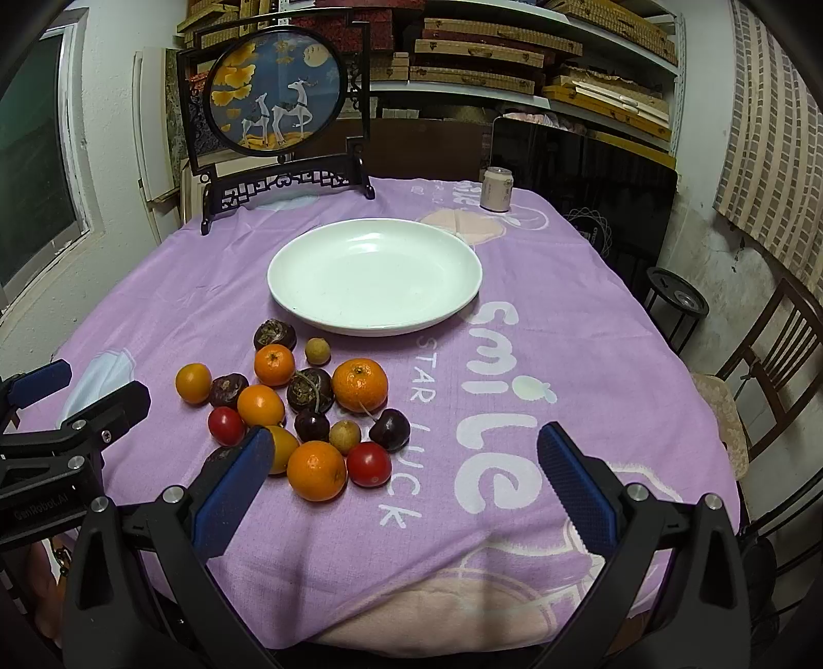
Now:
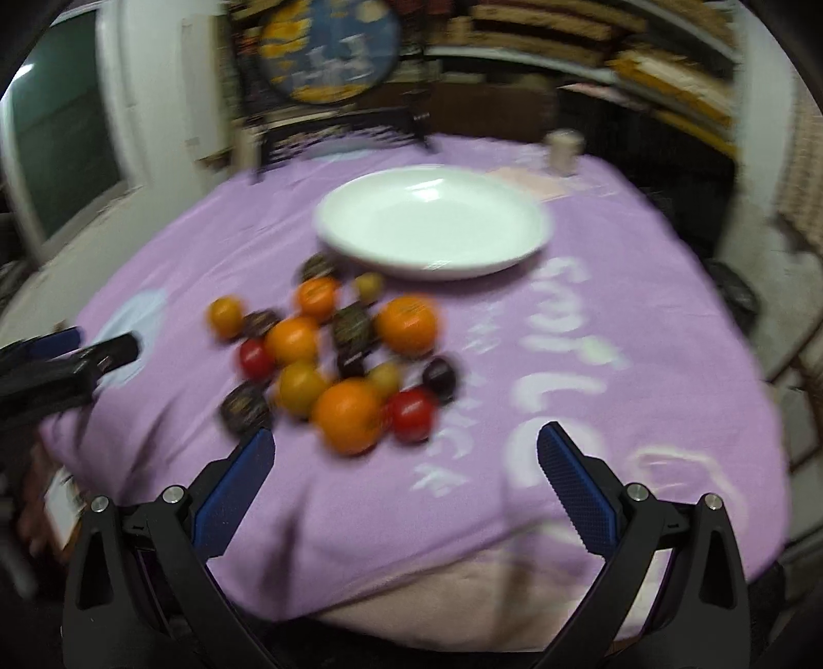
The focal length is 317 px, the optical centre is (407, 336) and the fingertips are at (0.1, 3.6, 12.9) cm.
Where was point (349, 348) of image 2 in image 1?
[309, 409]
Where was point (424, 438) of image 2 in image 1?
[383, 482]
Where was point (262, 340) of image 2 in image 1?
[232, 405]
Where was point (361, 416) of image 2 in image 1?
[329, 468]
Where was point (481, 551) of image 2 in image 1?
[441, 569]
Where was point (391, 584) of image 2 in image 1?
[372, 603]
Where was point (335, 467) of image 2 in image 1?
[311, 513]
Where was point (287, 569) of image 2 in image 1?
[284, 602]
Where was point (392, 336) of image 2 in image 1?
[345, 396]
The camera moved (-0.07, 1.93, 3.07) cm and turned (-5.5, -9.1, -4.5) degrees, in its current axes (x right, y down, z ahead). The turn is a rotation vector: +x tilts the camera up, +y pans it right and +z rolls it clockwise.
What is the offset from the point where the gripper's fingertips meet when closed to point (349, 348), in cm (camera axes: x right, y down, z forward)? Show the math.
Match in image 1: (309, 409)
Lens distortion: too large to triangulate
Estimated depth ≈ 21.1 cm
Right of the camera = (x − centre x) × depth / focal length = (349 − 407) × 21.1 / 317 = -3.9 cm
Down from the camera = (y − centre y) × depth / focal length = (348 − 336) × 21.1 / 317 = 0.8 cm
From the fingertips = (right, down, depth) − fingertips = (-3.9, 0.8, 21.1) − (0.1, 3.6, 12.9) = (-4.0, -2.8, 8.2) cm
If I closed now, would that point be between the fingertips? no
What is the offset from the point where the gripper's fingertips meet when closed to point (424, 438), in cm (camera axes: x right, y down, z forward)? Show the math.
Match in image 1: (383, 482)
Lens distortion: small
With the camera's turn undone = (383, 482) rotated by (5.5, 9.1, 4.5) degrees = (424, 446)
Parallax in y = 446 − 438 = 8 px, too small to triangulate
Estimated depth ≈ 16.7 cm
Right of the camera ≈ 0.9 cm
Down from the camera ≈ 5.6 cm
From the fingertips = (right, down, depth) − fingertips = (0.9, 5.6, 16.7) − (0.1, 3.6, 12.9) = (0.8, 2.0, 3.8) cm
If I closed now, would that point be between the fingertips? no
